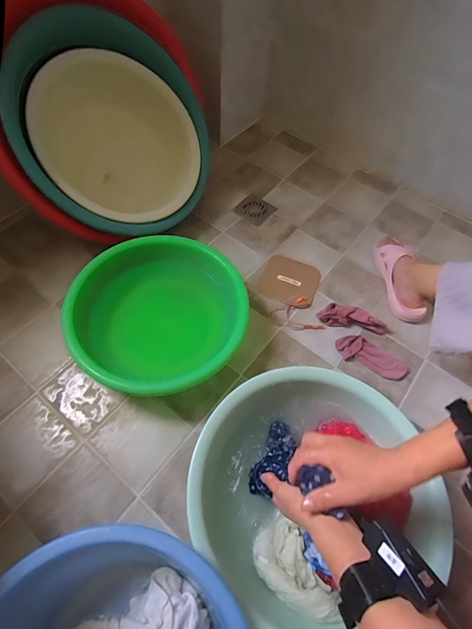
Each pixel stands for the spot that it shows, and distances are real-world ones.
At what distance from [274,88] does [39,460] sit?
3.997 ft

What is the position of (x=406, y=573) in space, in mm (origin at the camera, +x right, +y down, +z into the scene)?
(154, 235, 302)

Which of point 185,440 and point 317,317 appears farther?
point 317,317

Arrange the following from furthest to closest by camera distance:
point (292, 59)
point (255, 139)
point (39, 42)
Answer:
point (255, 139) > point (292, 59) > point (39, 42)

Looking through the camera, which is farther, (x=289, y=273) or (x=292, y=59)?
(x=292, y=59)

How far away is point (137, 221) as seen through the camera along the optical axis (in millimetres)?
792

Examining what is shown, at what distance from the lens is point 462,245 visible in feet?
3.17

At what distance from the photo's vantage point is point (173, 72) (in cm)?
82.4

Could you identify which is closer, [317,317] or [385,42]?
[317,317]

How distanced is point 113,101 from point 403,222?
0.84 metres

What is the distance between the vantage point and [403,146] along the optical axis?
984mm

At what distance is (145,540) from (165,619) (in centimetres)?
13.8

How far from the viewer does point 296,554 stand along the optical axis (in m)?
0.50

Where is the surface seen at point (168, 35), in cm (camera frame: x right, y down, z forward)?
(-16.5, -67.9, 80.9)

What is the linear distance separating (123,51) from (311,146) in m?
0.64

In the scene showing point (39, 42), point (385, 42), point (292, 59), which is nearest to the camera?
point (39, 42)

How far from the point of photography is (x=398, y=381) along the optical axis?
0.73 metres

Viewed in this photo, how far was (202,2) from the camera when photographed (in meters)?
0.89

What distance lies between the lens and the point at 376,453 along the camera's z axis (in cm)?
38.1

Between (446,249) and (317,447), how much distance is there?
83.7cm

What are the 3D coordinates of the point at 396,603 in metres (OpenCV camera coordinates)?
(0.150, 0.270, 0.312)

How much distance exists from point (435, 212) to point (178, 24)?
3.053ft

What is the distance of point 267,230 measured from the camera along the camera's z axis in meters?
0.95
